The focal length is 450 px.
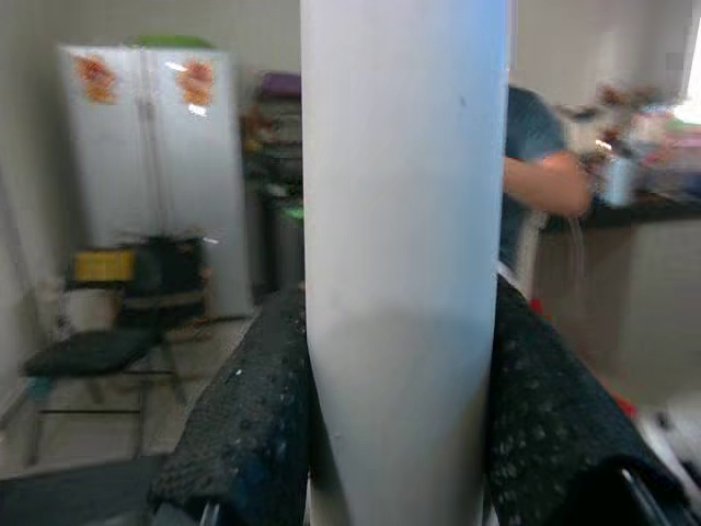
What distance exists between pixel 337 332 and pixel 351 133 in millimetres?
29

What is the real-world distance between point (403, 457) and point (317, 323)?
0.078 feet

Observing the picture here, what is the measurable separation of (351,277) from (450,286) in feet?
0.046

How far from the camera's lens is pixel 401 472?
67mm

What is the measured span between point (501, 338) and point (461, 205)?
2.3cm

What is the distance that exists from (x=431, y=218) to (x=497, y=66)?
0.023 meters

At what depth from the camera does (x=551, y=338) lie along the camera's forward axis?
0.222 ft

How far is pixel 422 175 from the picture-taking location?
60mm

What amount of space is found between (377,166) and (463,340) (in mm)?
28

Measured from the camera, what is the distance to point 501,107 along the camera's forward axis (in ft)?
0.210

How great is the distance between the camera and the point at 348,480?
2.75 inches

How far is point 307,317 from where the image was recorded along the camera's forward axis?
72 millimetres

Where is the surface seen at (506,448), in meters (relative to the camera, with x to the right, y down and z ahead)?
(0.022, 0.027, 0.063)

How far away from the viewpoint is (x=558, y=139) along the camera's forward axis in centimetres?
92.7

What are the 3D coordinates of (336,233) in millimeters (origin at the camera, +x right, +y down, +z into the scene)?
(-2, -4, 64)

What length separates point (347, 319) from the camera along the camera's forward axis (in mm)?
65

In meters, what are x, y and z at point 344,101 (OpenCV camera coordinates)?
(-0.001, -0.022, 0.061)

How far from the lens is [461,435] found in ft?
0.222
